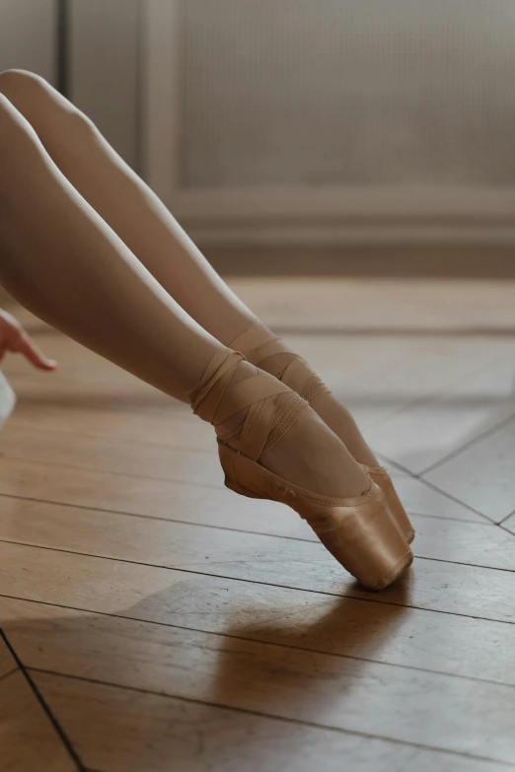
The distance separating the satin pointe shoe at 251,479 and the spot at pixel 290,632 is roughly 0.16 metres.
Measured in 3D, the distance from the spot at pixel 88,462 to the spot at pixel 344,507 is 0.47 metres.
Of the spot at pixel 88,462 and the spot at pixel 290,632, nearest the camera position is the spot at pixel 290,632.
